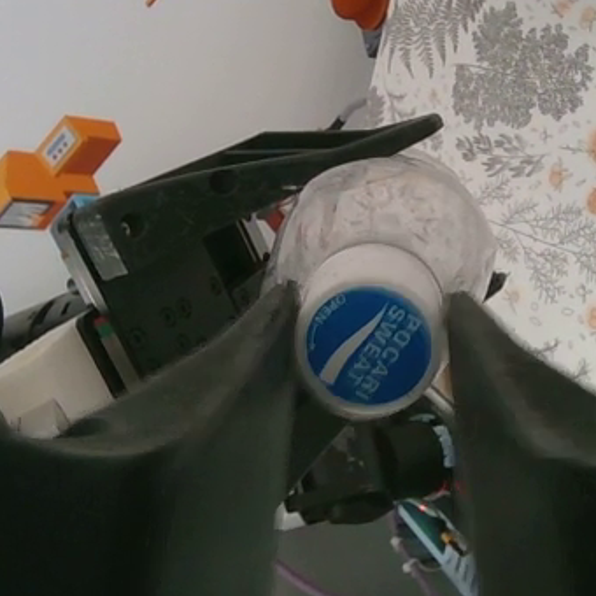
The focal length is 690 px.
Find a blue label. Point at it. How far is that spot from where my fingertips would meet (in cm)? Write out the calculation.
Where the fingertips would meet: pixel (370, 299), depth ~ 14.9 cm
Blue label: pixel (368, 349), depth ~ 13.1 cm
Forward = object depth - fingertip depth = 13.1 - 14.9 = -1.8 cm
Right of the fingertips ~ 0.0 cm
Down from the fingertips ~ 0.7 cm
Distance = sqrt(forward**2 + right**2 + down**2) = sqrt((-1.8)**2 + 0.0**2 + 0.7**2) = 1.9 cm
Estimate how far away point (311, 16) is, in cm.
75.5
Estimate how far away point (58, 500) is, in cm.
4.6
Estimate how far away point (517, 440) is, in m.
0.071
